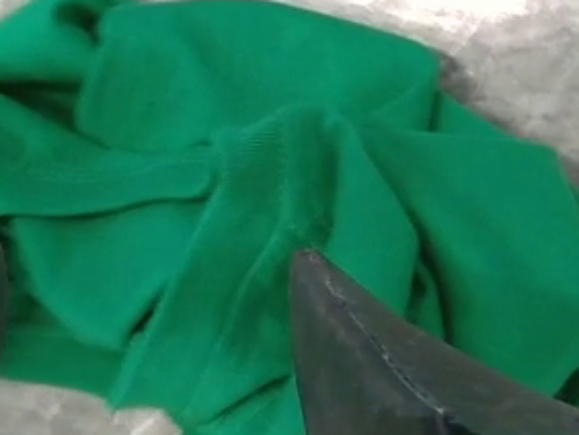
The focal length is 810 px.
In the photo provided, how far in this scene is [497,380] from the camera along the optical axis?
0.091 meters

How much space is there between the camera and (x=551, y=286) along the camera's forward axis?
0.657 feet

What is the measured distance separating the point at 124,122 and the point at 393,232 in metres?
0.124

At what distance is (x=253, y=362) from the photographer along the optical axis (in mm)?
203

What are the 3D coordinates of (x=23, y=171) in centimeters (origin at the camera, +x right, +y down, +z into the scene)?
(-9.3, -1.6, 27.4)

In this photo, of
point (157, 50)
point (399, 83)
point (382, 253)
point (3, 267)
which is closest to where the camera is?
point (3, 267)

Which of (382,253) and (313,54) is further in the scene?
(313,54)

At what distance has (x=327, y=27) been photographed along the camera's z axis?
0.879ft

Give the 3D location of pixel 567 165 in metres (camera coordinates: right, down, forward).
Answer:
(0.086, -0.017, 0.265)

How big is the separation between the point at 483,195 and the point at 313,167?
0.142 ft

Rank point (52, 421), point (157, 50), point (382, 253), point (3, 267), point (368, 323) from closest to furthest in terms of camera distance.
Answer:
point (368, 323), point (3, 267), point (382, 253), point (157, 50), point (52, 421)

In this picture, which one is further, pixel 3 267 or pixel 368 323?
pixel 3 267

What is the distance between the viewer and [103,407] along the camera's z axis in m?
0.347

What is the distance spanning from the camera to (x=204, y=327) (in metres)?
0.204

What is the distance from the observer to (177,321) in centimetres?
20.3

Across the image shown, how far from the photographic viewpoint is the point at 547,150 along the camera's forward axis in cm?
21.8

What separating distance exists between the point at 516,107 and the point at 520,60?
0.015 metres

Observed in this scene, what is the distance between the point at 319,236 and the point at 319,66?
3.11 inches

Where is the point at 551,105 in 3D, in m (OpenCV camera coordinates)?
(0.081, -0.035, 0.264)

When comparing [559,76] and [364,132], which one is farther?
[559,76]

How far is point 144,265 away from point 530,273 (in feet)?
0.377

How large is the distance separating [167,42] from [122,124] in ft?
0.114

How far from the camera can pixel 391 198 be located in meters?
0.201
